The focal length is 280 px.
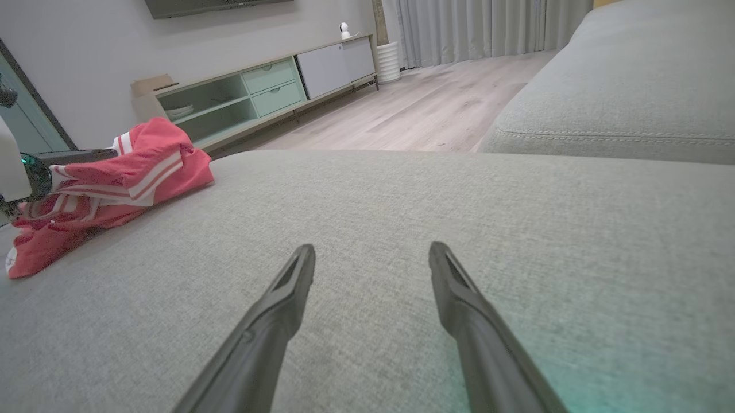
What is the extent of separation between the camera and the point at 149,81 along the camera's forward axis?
1.638 m

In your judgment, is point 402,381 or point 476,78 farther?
point 476,78

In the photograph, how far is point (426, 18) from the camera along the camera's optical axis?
3.139m

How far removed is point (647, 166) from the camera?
164 mm

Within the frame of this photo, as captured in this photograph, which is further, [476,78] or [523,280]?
[476,78]

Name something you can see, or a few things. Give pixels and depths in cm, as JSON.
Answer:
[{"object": "low cabinet", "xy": [258, 92], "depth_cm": 190.0}, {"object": "garment", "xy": [115, 183], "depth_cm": 26.6}]

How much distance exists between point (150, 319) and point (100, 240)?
7.50 inches

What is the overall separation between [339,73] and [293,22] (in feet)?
1.868

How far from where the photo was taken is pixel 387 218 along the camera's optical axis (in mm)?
170

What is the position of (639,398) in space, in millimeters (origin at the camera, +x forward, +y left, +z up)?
(69, -70, -44)

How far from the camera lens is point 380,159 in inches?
10.90

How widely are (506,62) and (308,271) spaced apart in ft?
10.481

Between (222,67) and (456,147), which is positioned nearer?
(456,147)

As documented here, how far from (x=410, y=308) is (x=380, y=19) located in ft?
11.240

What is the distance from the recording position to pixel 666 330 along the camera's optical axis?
8.1cm

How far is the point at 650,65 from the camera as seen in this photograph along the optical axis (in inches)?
14.56

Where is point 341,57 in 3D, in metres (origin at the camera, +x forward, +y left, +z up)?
(2.342, 0.222, 1.443)

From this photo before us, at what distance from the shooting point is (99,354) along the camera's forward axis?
13.4cm
